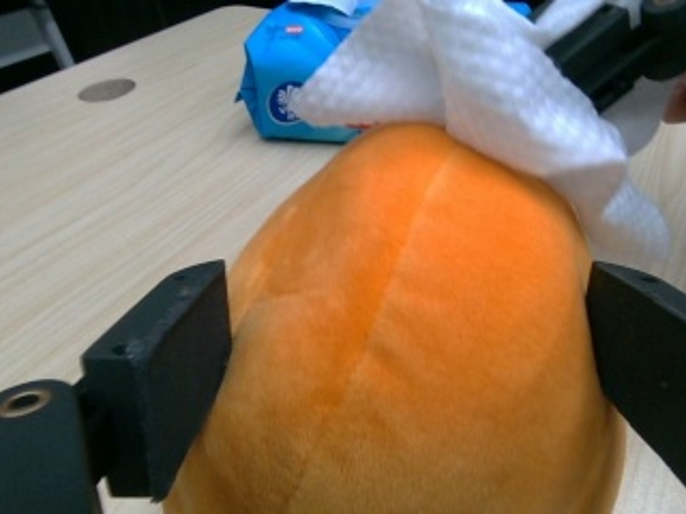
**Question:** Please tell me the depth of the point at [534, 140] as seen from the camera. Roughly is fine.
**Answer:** ~102 mm.

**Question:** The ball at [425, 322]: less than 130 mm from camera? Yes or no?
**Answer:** Yes.

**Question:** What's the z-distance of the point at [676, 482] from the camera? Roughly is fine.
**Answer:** ~154 mm.

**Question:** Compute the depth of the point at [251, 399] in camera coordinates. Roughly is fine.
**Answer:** ~79 mm.

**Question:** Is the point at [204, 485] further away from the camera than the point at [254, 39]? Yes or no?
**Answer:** No.

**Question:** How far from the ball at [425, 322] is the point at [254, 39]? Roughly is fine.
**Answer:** ~283 mm.

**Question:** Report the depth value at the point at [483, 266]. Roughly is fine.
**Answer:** ~94 mm.

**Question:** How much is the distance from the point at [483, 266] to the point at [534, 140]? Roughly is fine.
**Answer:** ~32 mm.

